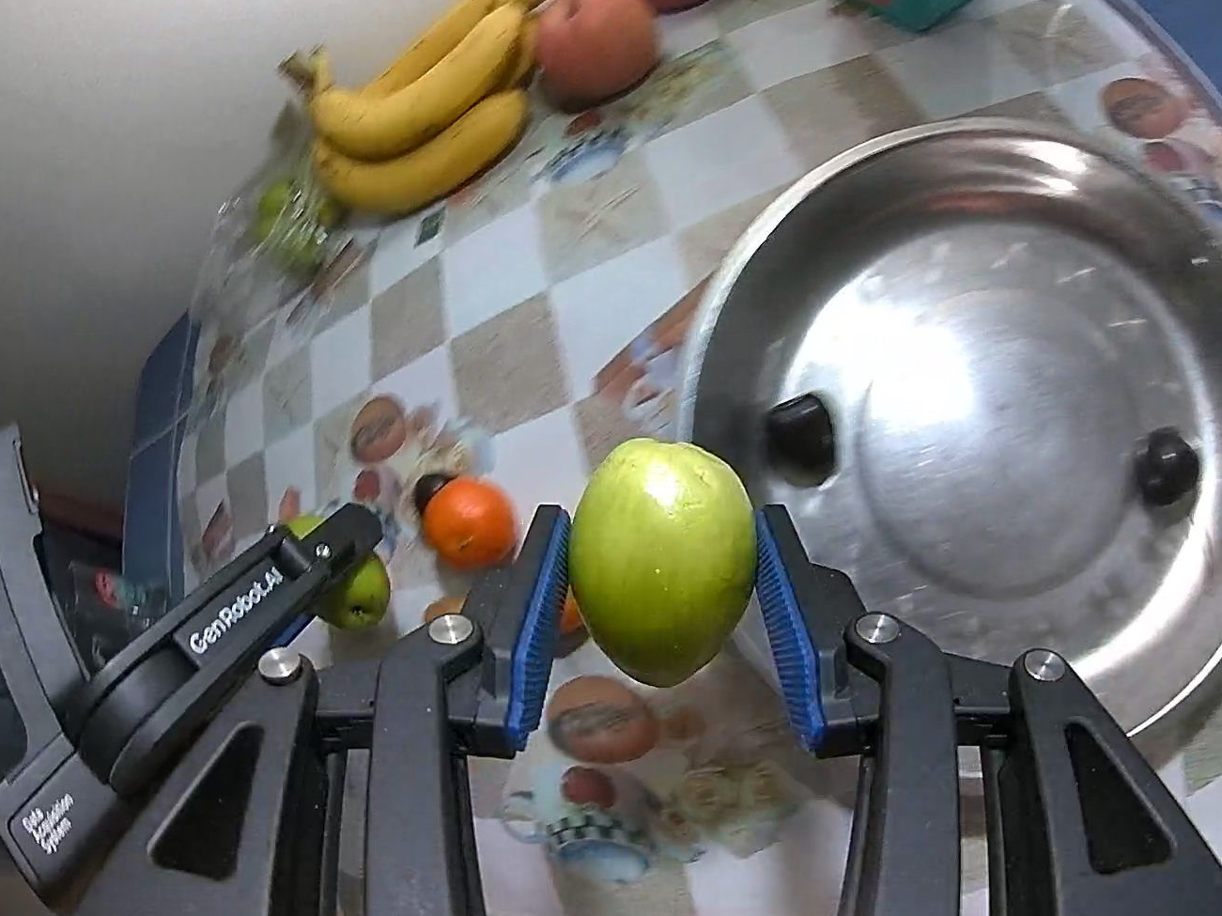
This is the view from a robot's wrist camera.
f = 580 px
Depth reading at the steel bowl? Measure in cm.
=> 19.6 centimeters
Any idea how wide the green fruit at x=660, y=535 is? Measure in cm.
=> 3.6 centimeters
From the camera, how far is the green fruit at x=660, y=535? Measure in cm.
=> 10.0 centimeters
